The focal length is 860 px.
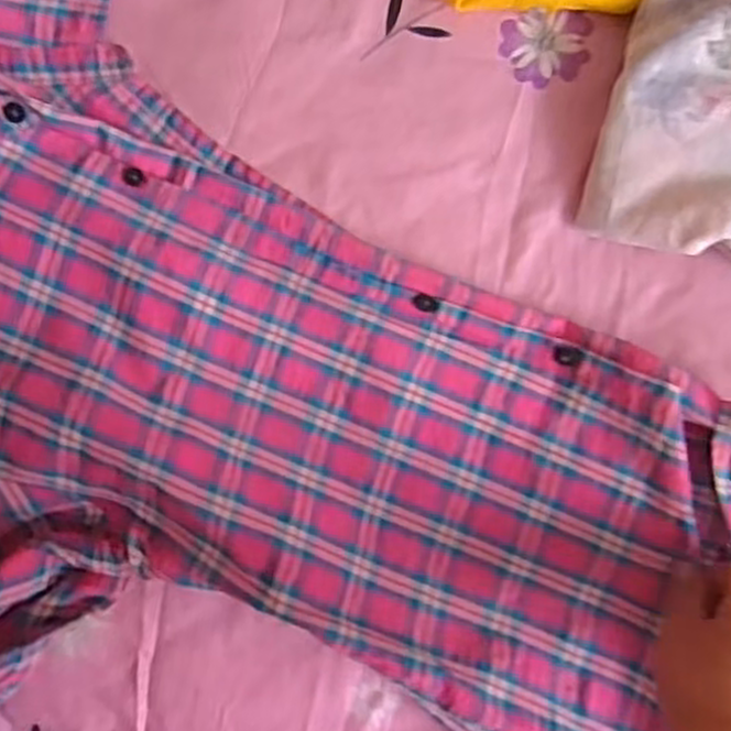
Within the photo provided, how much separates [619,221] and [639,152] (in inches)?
1.79

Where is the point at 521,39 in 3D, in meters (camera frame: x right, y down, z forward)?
(0.103, -0.216, 0.551)

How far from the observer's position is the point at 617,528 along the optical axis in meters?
0.572

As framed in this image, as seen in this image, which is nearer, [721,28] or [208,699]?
[721,28]

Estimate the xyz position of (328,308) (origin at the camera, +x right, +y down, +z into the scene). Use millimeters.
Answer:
(-24, -38, 551)

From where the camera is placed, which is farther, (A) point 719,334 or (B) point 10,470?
(A) point 719,334

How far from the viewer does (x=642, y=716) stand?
580 millimetres

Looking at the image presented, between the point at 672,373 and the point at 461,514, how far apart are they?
16.0cm

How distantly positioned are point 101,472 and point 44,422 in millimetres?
46

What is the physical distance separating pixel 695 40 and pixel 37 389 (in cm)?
45.6

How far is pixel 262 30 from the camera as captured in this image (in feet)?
1.774

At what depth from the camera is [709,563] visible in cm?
56.6

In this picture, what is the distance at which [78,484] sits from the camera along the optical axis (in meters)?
0.533

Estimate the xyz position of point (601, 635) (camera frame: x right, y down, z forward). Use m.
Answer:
(0.148, 0.168, 0.580)

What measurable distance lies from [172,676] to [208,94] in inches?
14.83

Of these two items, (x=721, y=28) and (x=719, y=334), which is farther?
(x=719, y=334)

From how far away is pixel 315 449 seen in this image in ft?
1.828

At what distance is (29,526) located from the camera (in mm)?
545

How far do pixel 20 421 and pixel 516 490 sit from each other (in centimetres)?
30.9

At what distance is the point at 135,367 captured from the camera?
1.748 feet

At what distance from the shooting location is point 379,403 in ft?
1.830
